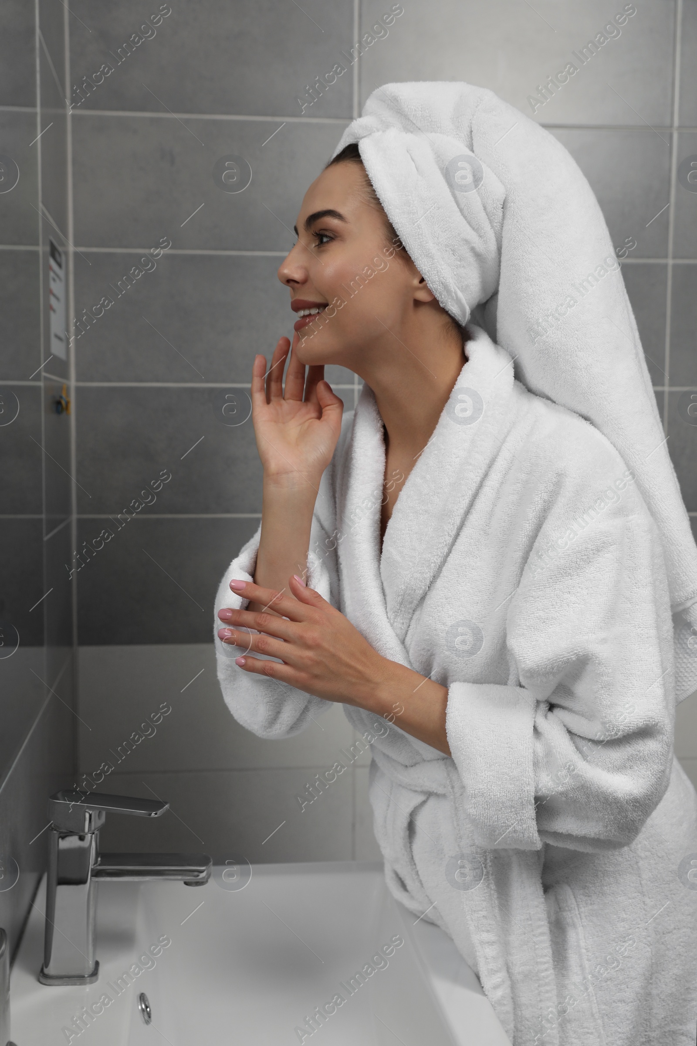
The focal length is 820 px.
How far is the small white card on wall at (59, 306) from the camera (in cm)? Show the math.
Endpoints: (56, 244), (58, 357)
Real size ~ 19.5 cm
Size in the image = sqrt((58 - 56)**2 + (357 - 244)**2) = 113 px
Distance = focal length * real size / size in the image = 820 * 19.5 / 113 = 141.5 cm
